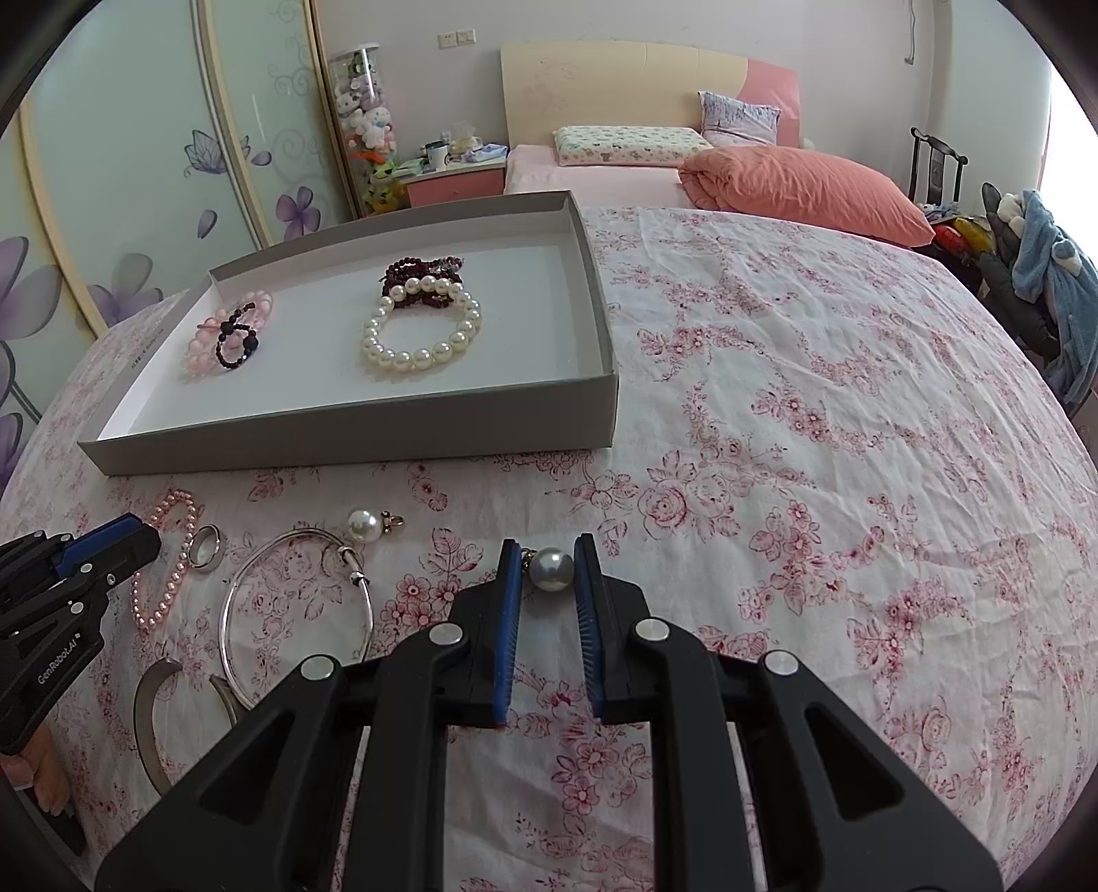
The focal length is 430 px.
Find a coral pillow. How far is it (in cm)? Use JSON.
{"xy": [803, 182], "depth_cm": 77.4}
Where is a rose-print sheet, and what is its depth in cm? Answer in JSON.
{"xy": [790, 447], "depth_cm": 15.1}
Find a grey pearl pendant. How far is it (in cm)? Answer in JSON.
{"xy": [555, 568], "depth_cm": 11.8}
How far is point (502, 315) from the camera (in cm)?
21.5
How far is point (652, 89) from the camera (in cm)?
142.1
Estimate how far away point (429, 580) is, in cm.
12.8
